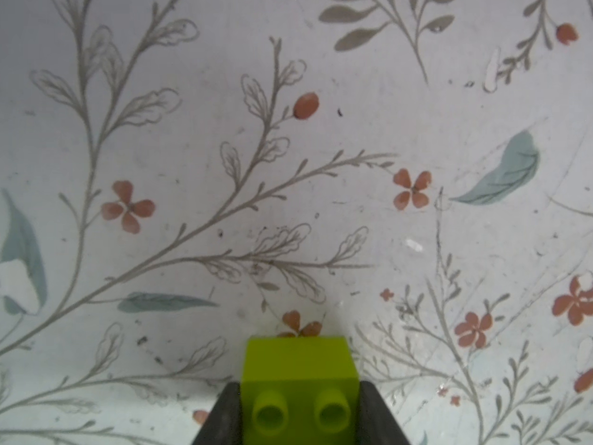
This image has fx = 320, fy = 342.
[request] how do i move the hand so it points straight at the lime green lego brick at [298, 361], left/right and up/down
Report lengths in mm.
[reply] To center the lime green lego brick at [298, 361] on the tool axis, the gripper moves 2 millimeters to the left and 16 millimeters up.
